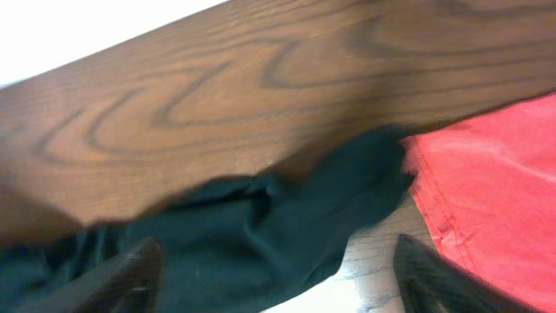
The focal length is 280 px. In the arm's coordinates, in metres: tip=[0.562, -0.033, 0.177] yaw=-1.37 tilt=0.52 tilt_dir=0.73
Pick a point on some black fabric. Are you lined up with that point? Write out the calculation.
Black fabric: pixel (254, 235)
Going straight down, the gripper lands at: (328, 196)
Offset right in the image ~ -0.074 m
Offset up in the image ~ -0.043 m
Image right, in the arm's axes = (cos(yaw), sin(yaw)) = (cos(-1.37), sin(-1.37)) = (0.199, -0.980)
Image up, in the arm's axes = (-sin(yaw), cos(yaw)) = (0.980, 0.199)
Move = offset right * image right + offset up * image up = -0.074 * (0.199, -0.980) + (-0.043) * (0.980, 0.199) = (-0.057, 0.064) m
Target = tip + move = (0.562, -0.033) + (-0.057, 0.064) = (0.505, 0.031) m
Length of the move = sqrt((-0.057)**2 + 0.064**2) = 0.086 m
Lined up (within 0.02 m)? 0.086 >= 0.02, so no
